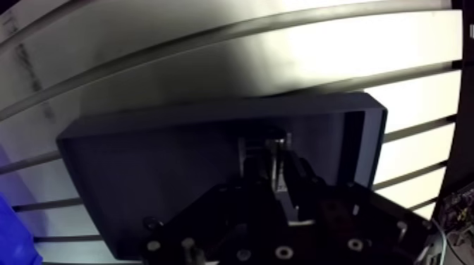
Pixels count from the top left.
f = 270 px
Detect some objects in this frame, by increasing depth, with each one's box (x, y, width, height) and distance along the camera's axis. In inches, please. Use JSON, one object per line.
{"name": "dark gray tray", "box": [57, 92, 330, 167], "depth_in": 7.5}
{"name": "blue plastic object", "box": [0, 195, 42, 70], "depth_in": 8.5}

